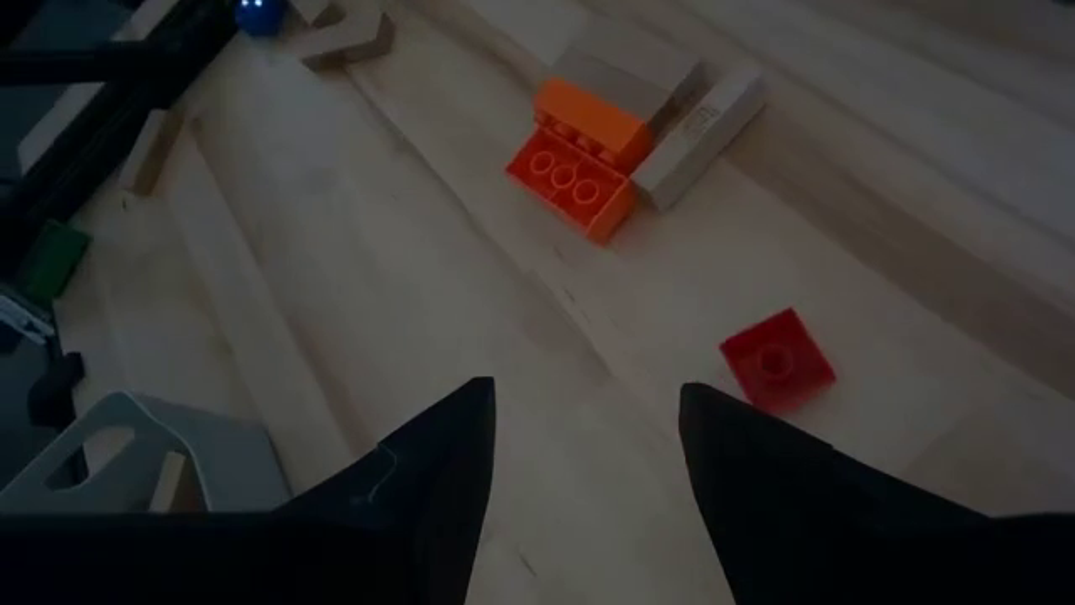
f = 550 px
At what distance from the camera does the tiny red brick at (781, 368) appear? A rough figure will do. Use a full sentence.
Relative to the camera, the tiny red brick at (781, 368) sits at a depth of 21 centimeters.

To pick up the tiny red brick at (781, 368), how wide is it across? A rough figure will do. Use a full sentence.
The tiny red brick at (781, 368) measures 3 centimeters across.

